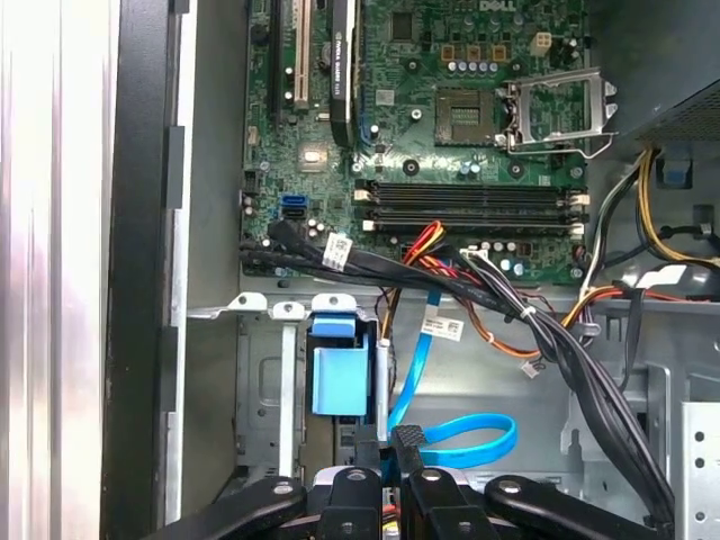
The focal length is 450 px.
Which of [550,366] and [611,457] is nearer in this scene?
[611,457]

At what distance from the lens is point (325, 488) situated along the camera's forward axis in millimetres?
113

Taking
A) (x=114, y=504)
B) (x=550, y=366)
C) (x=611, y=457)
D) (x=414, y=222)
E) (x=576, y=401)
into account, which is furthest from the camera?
(x=550, y=366)

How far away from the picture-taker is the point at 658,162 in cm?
32.5

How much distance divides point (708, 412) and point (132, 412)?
216mm

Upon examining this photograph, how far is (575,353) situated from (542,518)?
0.514ft

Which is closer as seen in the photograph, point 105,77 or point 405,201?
point 405,201

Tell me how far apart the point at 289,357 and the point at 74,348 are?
0.248 metres

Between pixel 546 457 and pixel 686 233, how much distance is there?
194 millimetres

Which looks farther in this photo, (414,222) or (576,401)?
(414,222)

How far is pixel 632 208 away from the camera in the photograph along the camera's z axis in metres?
0.322

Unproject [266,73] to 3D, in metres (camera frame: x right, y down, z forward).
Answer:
(-0.066, -0.146, 0.323)

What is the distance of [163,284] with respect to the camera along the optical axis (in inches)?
6.47

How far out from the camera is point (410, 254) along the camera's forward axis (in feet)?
0.841

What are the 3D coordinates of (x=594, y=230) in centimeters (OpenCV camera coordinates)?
(17.2, -3.2, 32.1)

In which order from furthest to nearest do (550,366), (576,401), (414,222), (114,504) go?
1. (550,366)
2. (414,222)
3. (576,401)
4. (114,504)

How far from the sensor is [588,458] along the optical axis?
269 mm

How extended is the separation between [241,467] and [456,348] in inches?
7.07

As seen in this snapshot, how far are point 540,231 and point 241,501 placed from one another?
269mm

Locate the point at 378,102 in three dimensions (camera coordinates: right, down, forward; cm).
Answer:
(1.5, -12.4, 32.2)

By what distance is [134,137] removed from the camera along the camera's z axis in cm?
16.3

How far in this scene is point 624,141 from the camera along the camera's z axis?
0.954 ft

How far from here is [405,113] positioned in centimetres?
32.1
